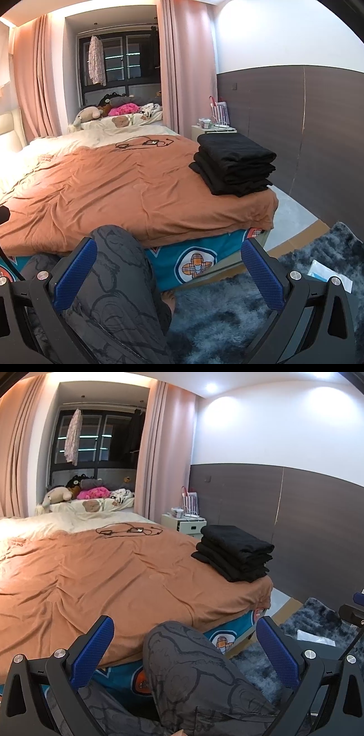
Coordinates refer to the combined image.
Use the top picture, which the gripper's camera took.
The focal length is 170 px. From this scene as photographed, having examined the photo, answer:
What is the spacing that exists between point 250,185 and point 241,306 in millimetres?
467

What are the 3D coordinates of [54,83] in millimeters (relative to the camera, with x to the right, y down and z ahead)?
(-1188, -977, 1159)

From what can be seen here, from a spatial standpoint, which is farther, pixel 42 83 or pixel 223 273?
pixel 42 83

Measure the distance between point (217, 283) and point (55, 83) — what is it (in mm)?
2001

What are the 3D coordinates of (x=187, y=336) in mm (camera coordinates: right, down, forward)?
(32, 530, 434)

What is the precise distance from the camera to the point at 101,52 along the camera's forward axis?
1454mm

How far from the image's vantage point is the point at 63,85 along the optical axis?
1.215m

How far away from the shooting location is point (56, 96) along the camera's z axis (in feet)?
4.025

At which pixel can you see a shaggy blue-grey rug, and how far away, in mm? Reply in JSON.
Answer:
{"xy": [255, 308], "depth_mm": 512}

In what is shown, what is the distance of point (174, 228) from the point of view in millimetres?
457

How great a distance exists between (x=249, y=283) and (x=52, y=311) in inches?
30.63

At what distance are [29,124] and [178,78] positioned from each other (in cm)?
147.4

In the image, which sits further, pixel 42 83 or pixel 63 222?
pixel 42 83

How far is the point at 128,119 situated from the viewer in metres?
1.573

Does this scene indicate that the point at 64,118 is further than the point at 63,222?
Yes

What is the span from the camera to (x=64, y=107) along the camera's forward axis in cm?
131.3

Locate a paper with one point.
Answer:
(344,283)

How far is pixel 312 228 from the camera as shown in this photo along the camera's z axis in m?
0.934

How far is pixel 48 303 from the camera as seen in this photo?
0.042 metres

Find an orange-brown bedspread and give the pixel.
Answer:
(114, 190)
